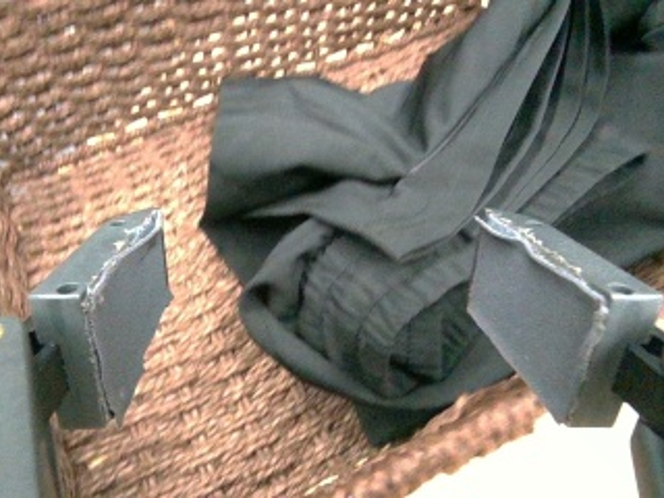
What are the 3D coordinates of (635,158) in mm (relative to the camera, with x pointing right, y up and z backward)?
(130, 39, -207)

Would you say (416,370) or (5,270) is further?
(5,270)

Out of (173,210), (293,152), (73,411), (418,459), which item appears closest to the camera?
(73,411)

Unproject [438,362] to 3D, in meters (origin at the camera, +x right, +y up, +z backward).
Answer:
(0.039, -0.041, -0.169)

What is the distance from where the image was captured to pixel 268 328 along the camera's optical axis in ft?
0.563

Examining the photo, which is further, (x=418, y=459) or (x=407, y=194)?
(x=407, y=194)

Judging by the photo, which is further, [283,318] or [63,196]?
[63,196]

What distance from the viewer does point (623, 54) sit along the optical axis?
237 millimetres

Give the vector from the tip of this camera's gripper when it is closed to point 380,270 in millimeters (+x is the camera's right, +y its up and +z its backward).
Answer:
(18, -6, -47)

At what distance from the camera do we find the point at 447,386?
0.176 metres

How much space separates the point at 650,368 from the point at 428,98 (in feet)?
0.552

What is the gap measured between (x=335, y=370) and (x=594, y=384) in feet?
0.340

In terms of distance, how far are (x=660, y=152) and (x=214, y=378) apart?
0.778 ft

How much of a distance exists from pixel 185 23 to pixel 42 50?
8.1 centimetres

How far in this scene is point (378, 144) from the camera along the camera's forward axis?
0.668 ft

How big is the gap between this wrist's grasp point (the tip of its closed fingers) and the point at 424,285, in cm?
5.5

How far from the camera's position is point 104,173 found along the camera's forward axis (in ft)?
0.911

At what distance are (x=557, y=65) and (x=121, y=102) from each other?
0.795 feet

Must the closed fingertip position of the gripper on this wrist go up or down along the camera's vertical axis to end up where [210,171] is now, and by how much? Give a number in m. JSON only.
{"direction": "up", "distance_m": 0.035}

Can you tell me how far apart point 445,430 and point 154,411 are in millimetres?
135

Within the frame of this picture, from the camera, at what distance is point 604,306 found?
0.248ft

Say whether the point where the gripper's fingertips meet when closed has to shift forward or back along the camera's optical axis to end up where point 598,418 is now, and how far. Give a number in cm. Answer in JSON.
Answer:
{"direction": "back", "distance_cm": 2.8}

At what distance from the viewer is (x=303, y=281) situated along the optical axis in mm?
168

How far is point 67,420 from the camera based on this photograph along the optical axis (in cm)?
7.5

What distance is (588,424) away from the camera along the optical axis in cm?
8.5

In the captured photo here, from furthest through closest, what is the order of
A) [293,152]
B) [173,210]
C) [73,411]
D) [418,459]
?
1. [173,210]
2. [293,152]
3. [418,459]
4. [73,411]

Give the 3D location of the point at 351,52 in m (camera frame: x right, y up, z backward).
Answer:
(0.014, 0.145, -0.335)
